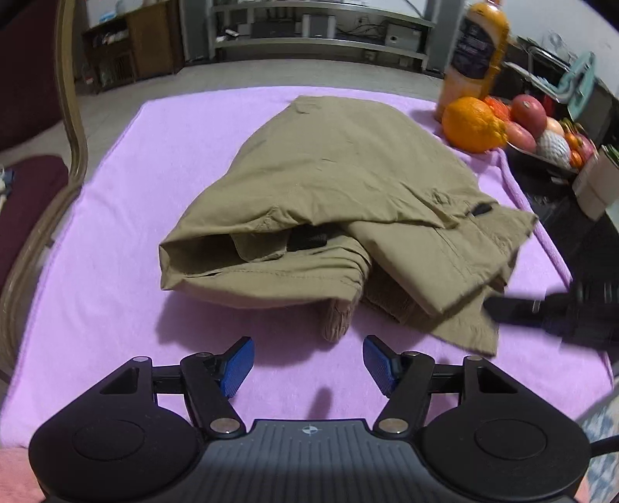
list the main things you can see A khaki garment, a purple cloth, a bowl of fruit, an orange bottle, a dark red chair, background furniture and the black gripper with blue tips.
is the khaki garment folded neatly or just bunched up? It's bunched up in a loose, crumpled heap.
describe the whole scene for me A crumpled khaki garment sits on a table covered with a light purple cloth, with the black gripper in the foreground. Fruit and a bottle with orange contents are at the right, and a dark red chair is at the left. Behind the table there's a tiled floor with furniture along the back of the room.
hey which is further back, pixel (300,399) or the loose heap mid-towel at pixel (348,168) the loose heap mid-towel at pixel (348,168)
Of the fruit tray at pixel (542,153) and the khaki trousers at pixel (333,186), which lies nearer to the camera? the khaki trousers
